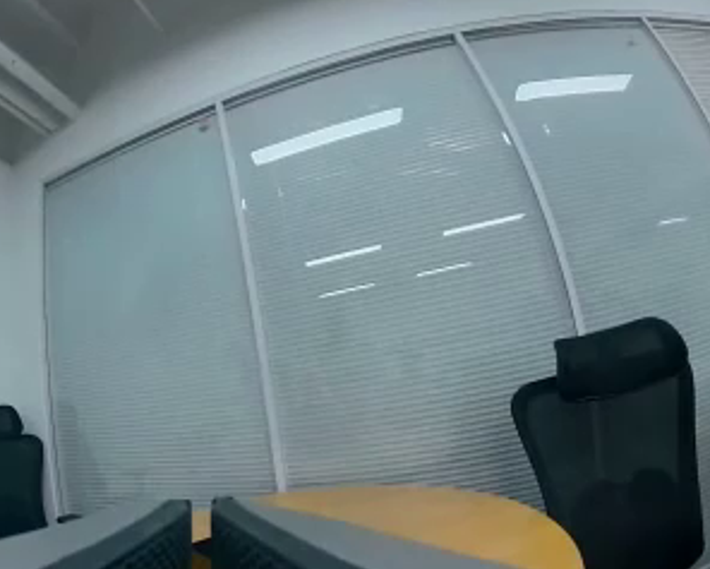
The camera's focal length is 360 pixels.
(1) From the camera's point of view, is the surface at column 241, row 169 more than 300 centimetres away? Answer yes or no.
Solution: no
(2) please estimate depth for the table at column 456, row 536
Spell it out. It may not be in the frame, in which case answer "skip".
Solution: sixty-eight centimetres
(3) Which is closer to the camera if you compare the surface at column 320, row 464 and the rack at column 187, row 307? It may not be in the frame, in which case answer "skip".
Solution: skip
